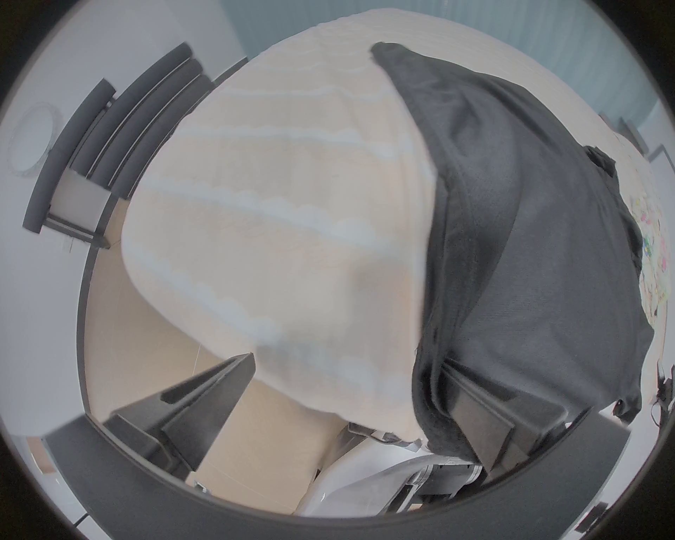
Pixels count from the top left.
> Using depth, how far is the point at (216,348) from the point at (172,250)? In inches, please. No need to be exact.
Around 4 inches.
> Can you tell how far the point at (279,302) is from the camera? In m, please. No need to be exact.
Around 0.11 metres.
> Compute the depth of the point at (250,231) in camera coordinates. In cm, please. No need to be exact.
Around 12 centimetres.
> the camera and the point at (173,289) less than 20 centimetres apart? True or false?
True.
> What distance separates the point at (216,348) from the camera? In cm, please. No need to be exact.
Around 12 centimetres.
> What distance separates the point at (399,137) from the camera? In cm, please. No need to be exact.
Around 12 centimetres.
